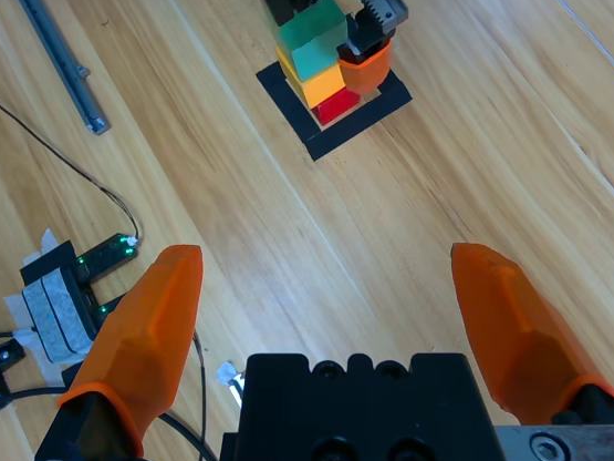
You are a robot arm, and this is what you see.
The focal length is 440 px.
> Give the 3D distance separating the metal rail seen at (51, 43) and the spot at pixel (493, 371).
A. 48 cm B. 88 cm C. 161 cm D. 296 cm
A
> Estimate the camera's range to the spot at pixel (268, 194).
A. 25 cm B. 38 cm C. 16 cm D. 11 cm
B
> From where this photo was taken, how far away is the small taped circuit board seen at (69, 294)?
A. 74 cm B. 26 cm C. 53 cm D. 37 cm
D
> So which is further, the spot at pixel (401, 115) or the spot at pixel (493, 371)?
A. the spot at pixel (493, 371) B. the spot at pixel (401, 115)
B
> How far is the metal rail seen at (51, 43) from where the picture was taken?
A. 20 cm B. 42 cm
B
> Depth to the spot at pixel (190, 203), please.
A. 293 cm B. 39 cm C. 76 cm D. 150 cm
B
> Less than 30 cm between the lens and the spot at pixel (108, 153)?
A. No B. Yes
A
